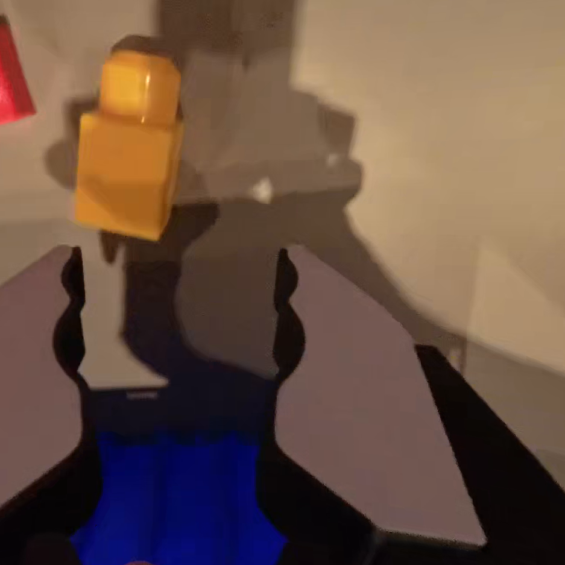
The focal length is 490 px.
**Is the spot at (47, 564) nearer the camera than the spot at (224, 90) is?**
yes

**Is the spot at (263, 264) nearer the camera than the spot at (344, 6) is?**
no

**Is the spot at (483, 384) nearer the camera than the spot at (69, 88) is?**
no

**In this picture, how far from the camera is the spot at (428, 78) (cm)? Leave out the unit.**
18.5

